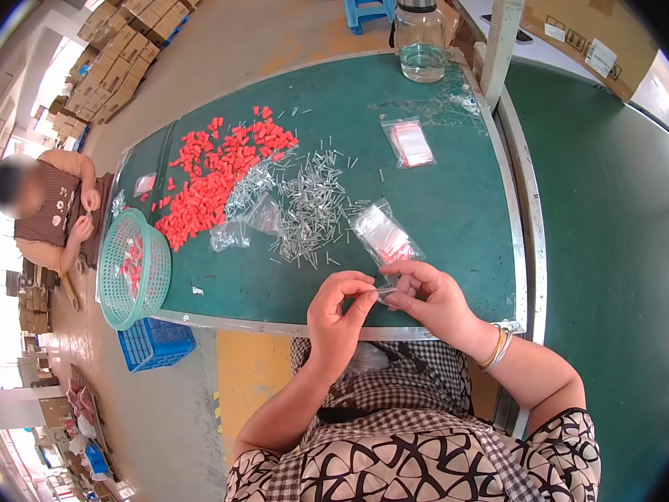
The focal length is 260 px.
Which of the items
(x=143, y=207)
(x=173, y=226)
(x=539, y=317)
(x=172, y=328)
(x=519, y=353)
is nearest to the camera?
(x=519, y=353)

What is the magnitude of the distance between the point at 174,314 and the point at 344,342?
40.7 cm

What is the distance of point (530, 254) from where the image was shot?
0.308 meters

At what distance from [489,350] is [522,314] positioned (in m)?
0.109

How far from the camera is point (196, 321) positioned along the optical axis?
446 millimetres

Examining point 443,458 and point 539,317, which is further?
point 539,317

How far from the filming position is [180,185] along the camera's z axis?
535 mm

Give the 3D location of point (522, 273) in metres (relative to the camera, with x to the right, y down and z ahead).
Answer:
(0.279, 0.029, 0.305)

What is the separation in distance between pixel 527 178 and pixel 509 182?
34 mm

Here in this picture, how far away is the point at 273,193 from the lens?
0.437 meters

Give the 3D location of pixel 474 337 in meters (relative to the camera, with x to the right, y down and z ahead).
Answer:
(0.163, 0.098, 0.253)

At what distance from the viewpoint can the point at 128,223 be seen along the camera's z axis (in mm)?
488

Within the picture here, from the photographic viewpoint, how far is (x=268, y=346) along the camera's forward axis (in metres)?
1.227

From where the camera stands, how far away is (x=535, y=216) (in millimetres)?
303

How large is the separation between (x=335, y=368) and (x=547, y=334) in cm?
32.0

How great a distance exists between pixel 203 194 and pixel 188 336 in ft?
4.178

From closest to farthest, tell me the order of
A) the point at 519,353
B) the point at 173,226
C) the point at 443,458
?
1. the point at 443,458
2. the point at 519,353
3. the point at 173,226

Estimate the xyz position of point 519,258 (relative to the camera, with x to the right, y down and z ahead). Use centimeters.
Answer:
(27.4, 0.7, 31.0)

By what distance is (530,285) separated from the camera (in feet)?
0.978

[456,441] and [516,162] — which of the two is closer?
[456,441]

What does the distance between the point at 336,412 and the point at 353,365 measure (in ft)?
0.405

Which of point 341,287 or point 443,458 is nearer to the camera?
point 443,458

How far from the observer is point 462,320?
259 millimetres
